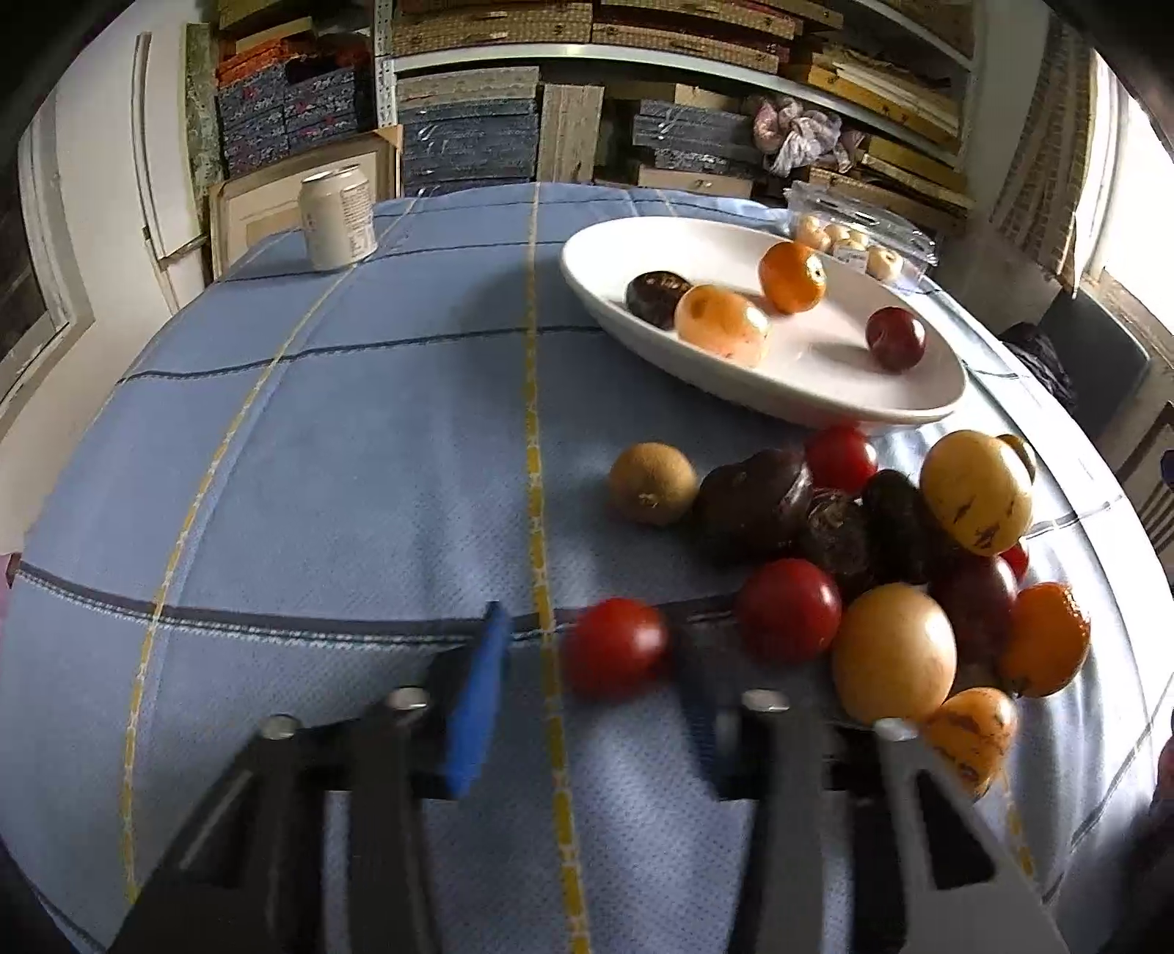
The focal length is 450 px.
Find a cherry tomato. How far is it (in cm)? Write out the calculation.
Location: (617, 643)
Opposite edges: (561, 648), (666, 648)
Apparent size = 666 − 561 = 105 px
True size ≈ 2.6 cm
Distance from the camera = focal length × true size ÷ apparent size = 450 × 2.6 ÷ 105 = 11.1 cm
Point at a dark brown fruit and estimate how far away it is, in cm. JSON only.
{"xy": [752, 505], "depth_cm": 12.7}
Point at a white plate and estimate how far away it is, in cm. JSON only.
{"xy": [817, 376], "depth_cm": 21.5}
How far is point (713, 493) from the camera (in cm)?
13.8
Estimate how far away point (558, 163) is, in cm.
103.4
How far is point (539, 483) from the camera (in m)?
0.165
